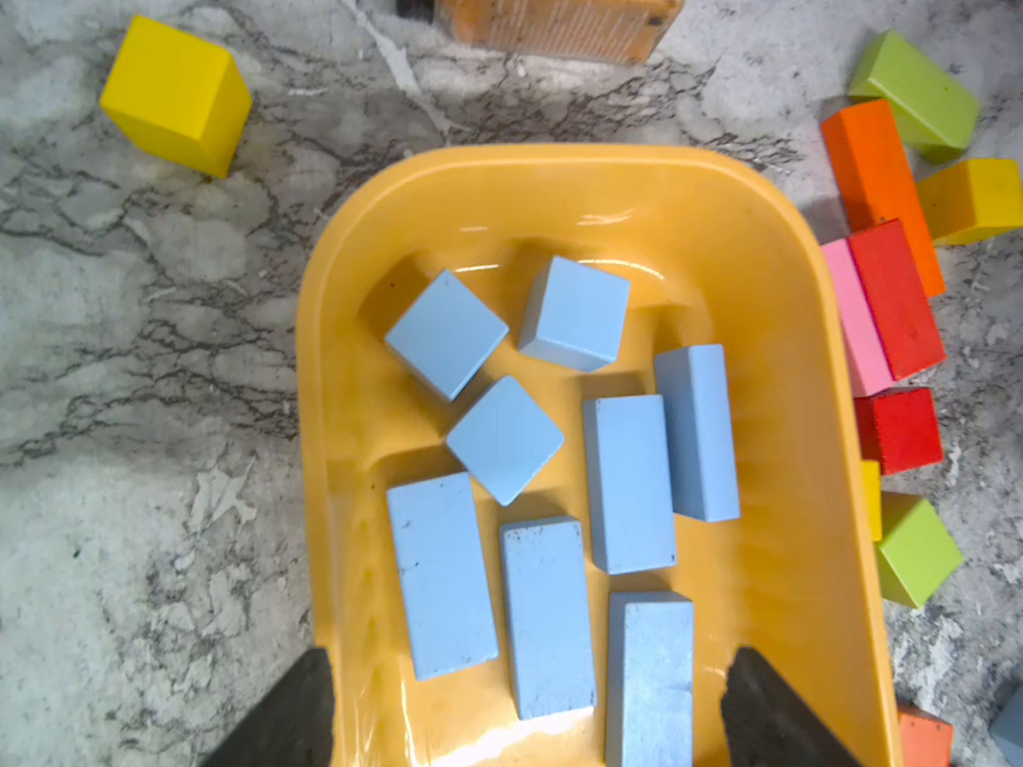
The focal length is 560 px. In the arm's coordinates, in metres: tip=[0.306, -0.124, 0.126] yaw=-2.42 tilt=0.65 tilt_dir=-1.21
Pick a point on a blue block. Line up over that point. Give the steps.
Blue block: at (544, 562)
Going straight down, the gripper lands at: (446, 557)
Gap right in the image ≈ 0.033 m
Gap up in the image ≈ -0.003 m
Image right, in the arm's axes = (cos(yaw), sin(yaw)) = (cos(-2.42), sin(-2.42)) = (-0.751, -0.661)
Image up, in the arm's axes = (-sin(yaw), cos(yaw)) = (0.661, -0.751)
Move = gap right × image right + gap up × image up = 0.033 × (-0.751, -0.661) + (-0.003) × (0.661, -0.751) = (-0.027, -0.020) m
Target = tip + move = (0.306, -0.124) + (-0.027, -0.020) = (0.279, -0.144) m
Length of the move = √((-0.027)² + (-0.020)²) = 0.034 m
Already lined up (within 0.02 m)? 0.034 ≥ 0.02, so no
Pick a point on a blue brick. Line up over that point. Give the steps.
Blue brick: at (445, 593)
Going straight down, the gripper lands at: (446, 557)
Gap right in the image ≈ 0.000 m
Gap up in the image ≈ -0.011 m
Image right, in the arm's axes = (cos(yaw), sin(yaw)) = (cos(-2.42), sin(-2.42)) = (-0.751, -0.661)
Image up, in the arm's axes = (-sin(yaw), cos(yaw)) = (0.661, -0.751)
Move = gap right × image right + gap up × image up = 0.000 × (-0.751, -0.661) + (-0.011) × (0.661, -0.751) = (-0.007, 0.008) m
Target = tip + move = (0.306, -0.124) + (-0.007, 0.008) = (0.299, -0.116) m
Length of the move = √((-0.007)² + 0.008²) = 0.011 m
Already lined up (within 0.02 m)? 0.011 < 0.02, so yes
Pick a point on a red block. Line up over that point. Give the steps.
Red block: at (890, 280)
Going straight down, the gripper lands at: (446, 557)
Gap right in the image ≈ 0.175 m
Gap up in the image ≈ 0.096 m
Image right, in the arm's axes = (cos(yaw), sin(yaw)) = (cos(-2.42), sin(-2.42)) = (-0.751, -0.661)
Image up, in the arm's axes = (-sin(yaw), cos(yaw)) = (0.661, -0.751)
Move = gap right × image right + gap up × image up = 0.175 × (-0.751, -0.661) + 0.096 × (0.661, -0.751) = (-0.068, -0.188) m
Target = tip + move = (0.306, -0.124) + (-0.068, -0.188) = (0.238, -0.312) m
Length of the move = √((-0.068)² + (-0.188)²) = 0.200 m
Already lined up (within 0.02 m)? 0.200 ≥ 0.02, so no
